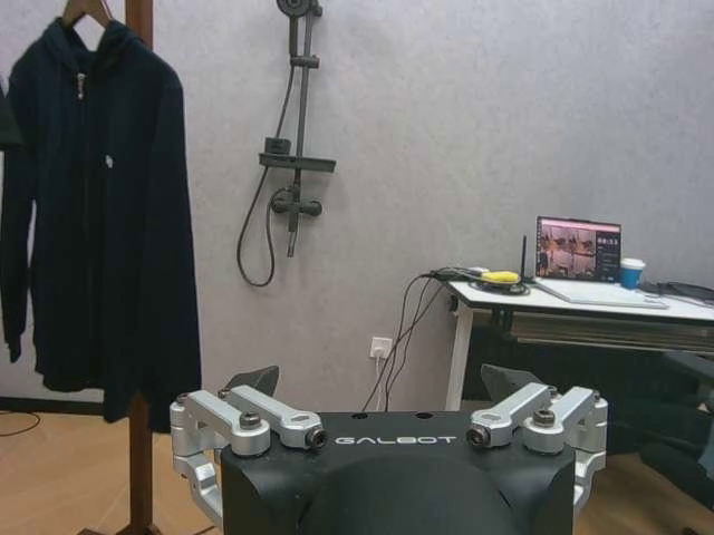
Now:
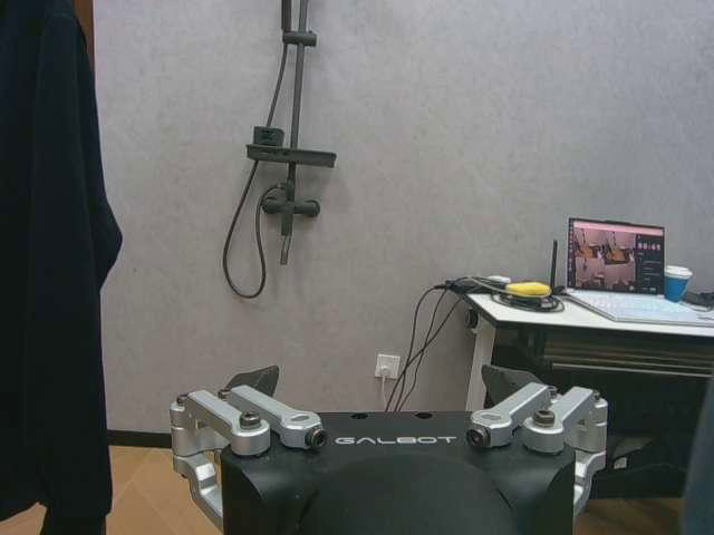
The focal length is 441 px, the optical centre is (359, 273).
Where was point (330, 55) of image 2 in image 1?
[331, 75]
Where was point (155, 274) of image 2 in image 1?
hidden
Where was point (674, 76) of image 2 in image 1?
[630, 93]
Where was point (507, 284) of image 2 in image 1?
[482, 273]
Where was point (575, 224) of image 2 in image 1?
[542, 222]
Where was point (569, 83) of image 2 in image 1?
[539, 99]
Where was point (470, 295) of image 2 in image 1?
[450, 283]
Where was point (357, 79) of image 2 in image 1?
[354, 96]
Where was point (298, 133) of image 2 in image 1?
[303, 143]
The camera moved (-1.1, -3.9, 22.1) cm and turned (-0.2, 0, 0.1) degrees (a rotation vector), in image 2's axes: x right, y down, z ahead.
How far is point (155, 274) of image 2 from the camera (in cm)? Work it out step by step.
Match in image 1: hidden, so can't triangulate
Depth ≈ 154.0 cm
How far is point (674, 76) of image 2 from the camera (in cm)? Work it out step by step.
Match in image 1: (630, 93)
Lens distortion: small
Without the rotation = (630, 93) rotated by (0.2, 0, -0.1) degrees = (630, 91)
Disparity in x = 630 - 674 = -44 px
Pixels from centre = 630 - 359 = 271 px
Depth = (focal length * move right - pixels from centre * move ahead) / disparity = (441 * (-1.1) - 271 * 22.1) / (-44) = (-485.1 - 5989.1) / (-44) = -6474.2 / (-44) = 147.1 cm
